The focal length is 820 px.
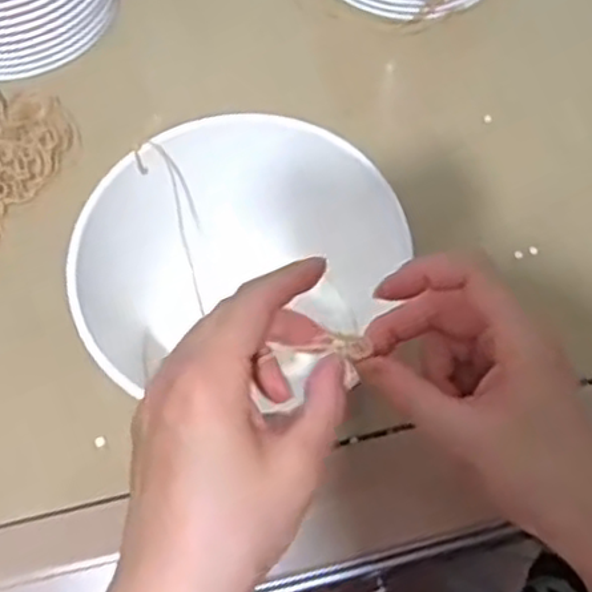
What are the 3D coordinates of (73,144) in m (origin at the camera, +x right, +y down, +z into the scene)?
(-0.156, -0.108, 0.571)

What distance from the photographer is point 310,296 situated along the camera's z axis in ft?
1.710

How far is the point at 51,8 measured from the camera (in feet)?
1.849

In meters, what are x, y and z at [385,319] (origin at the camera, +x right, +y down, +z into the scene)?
(0.039, 0.009, 0.357)

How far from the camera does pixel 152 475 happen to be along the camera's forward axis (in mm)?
297

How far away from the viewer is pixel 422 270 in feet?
1.109

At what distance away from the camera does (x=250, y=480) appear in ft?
0.961

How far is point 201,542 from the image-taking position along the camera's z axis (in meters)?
0.289

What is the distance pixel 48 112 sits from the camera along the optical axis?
0.587 meters

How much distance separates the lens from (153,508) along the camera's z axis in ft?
0.970

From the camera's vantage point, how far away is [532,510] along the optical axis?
1.082 feet
